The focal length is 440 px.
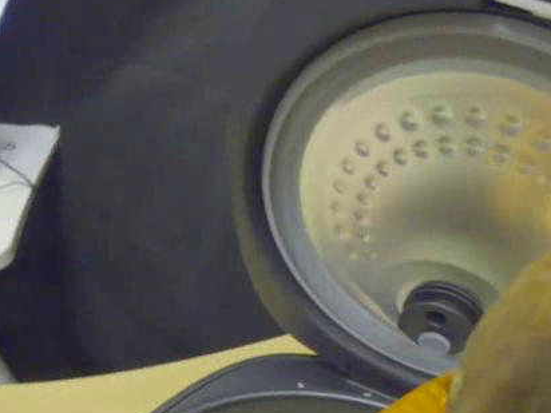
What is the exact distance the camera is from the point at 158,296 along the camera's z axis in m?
0.960

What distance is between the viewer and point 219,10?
66.8cm

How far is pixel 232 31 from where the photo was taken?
0.663 m

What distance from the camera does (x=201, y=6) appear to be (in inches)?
27.12

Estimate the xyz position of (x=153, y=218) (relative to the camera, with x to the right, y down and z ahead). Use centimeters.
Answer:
(-26.1, 2.5, 88.9)

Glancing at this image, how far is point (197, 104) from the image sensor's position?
75.2cm

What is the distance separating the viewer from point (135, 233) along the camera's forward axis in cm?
92.9

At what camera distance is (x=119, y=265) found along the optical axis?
0.988 metres

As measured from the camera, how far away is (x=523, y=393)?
2.27 inches

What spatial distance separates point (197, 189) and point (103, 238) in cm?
35.0

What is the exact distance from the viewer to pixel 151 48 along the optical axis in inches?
30.64

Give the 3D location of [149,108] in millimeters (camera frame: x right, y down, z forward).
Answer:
(-264, -204, 823)

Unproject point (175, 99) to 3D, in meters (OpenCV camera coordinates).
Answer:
(-0.197, -0.210, 0.774)
